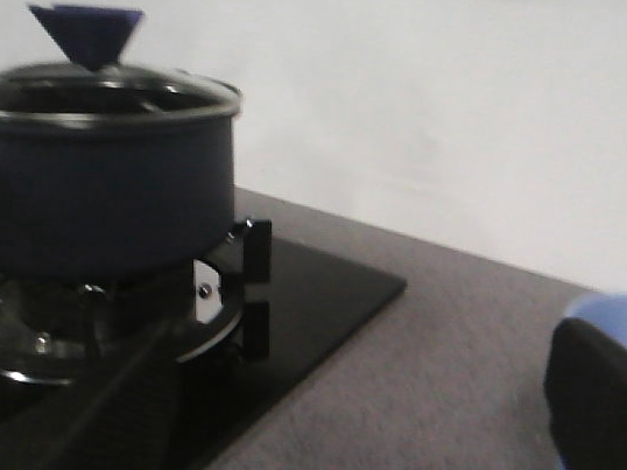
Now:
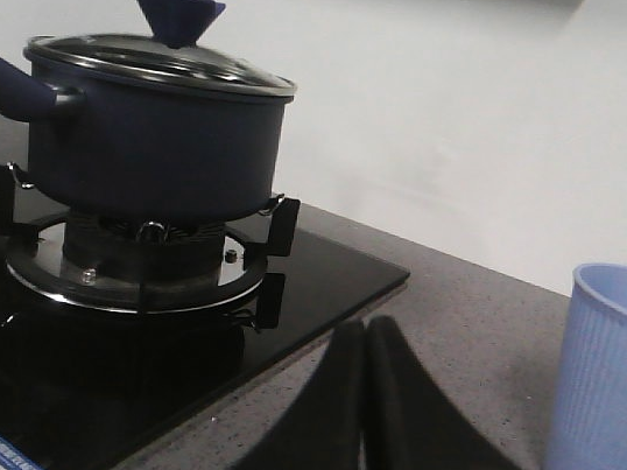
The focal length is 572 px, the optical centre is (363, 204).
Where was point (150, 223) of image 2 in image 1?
[88, 288]
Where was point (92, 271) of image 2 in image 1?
[46, 335]
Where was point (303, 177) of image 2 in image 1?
[291, 177]
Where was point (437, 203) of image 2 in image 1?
[435, 195]
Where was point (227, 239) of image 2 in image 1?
[200, 268]
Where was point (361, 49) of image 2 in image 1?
[337, 33]
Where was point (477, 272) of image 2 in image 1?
[483, 268]
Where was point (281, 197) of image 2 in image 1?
[249, 220]
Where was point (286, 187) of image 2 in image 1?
[275, 187]
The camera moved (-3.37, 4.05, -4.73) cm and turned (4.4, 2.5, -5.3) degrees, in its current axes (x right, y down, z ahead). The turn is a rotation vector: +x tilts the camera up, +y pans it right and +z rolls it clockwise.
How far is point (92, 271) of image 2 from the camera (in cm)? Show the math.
Match in image 1: (46, 335)
Lens distortion: small
With the camera's turn undone = (46, 335) rotated by (-4.4, -2.5, 5.3) degrees = (-7, 354)
Shift in x = -7 - 92 = -99 px
Pixels from centre = -7 - 363 = -370 px
Depth = (focal length × move right - pixels from centre × move ahead) / shift = (572 × (-3.37) - (-370) × (-4.73)) / (-99) = (-1927.64 - 1750.1) / (-99) = -3677.74 / (-99) = 37.1 cm
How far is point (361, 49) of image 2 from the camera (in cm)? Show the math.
Match in image 1: (337, 33)
Lens distortion: small
With the camera's turn undone = (337, 33) rotated by (-4.4, -2.5, 5.3) degrees = (326, 77)
Shift in x = 326 - 361 = -35 px
Pixels from centre = 326 - 363 = -37 px
Depth = (focal length × move right - pixels from centre × move ahead) / shift = (572 × (-3.37) - (-37) × (-4.73)) / (-35) = (-1927.64 - 175.01) / (-35) = -2102.65 / (-35) = 60.1 cm
